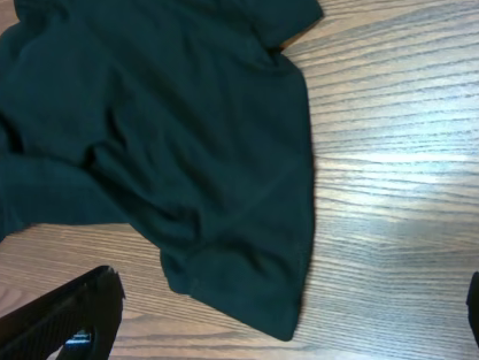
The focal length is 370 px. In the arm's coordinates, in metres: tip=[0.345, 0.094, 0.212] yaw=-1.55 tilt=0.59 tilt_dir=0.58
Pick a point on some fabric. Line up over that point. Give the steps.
Fabric: at (125, 119)
Going straight down, the gripper lands at: (386, 211)
Offset right in the image ≈ -0.265 m
Offset up in the image ≈ 0.085 m
Image right, in the arm's axes = (cos(yaw), sin(yaw)) = (cos(-1.55), sin(-1.55)) = (0.021, -1.000)
Image up, in the arm's axes = (-sin(yaw), cos(yaw)) = (1.000, 0.021)
Move = offset right × image right + offset up × image up = -0.265 × (0.021, -1.000) + 0.085 × (1.000, 0.021) = (0.079, 0.267) m
Goal = tip + move = (0.345, 0.094) + (0.079, 0.267) = (0.424, 0.361) m
Length of the move = √(0.079² + 0.267²) = 0.278 m
Lined up before moving (within 0.02 m)? 0.278 ≥ 0.02, so no
